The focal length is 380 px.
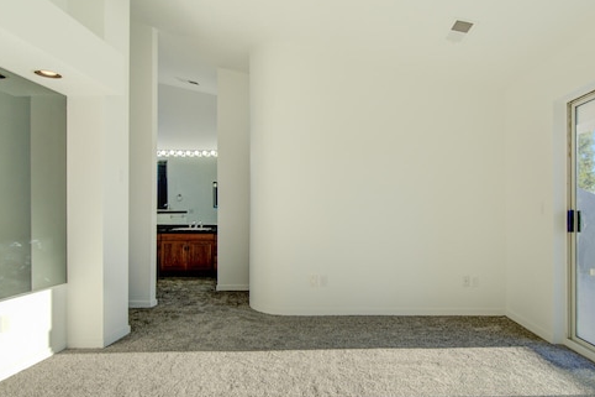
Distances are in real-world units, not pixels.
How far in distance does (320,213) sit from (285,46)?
6.34 feet

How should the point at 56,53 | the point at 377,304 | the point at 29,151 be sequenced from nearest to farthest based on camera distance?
1. the point at 56,53
2. the point at 29,151
3. the point at 377,304

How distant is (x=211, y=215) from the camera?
8224mm

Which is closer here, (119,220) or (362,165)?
(119,220)

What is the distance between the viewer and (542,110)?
3.47 m

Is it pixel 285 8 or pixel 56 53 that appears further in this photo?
pixel 285 8

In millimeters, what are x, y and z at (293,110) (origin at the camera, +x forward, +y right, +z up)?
(4422, -32, 993)

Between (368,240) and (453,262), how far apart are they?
102 centimetres

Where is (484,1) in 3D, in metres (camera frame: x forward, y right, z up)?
(2.90, 1.45, 1.51)

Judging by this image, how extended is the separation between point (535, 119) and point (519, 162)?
503 millimetres

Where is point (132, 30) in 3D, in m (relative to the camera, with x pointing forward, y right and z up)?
(4.91, -1.97, 2.03)

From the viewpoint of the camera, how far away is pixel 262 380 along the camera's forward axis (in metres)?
2.63

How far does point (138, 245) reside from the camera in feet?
16.3

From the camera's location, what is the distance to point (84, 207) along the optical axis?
3.43 metres

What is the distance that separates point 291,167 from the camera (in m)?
4.40

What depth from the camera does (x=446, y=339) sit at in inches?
133

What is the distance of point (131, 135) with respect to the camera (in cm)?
506

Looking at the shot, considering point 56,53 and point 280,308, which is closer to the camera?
point 56,53

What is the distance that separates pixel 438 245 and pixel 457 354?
1.51 m

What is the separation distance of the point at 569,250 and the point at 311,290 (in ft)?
8.55

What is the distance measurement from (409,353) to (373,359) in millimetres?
343

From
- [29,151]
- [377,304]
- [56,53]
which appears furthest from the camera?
[377,304]

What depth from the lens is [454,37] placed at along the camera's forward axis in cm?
349
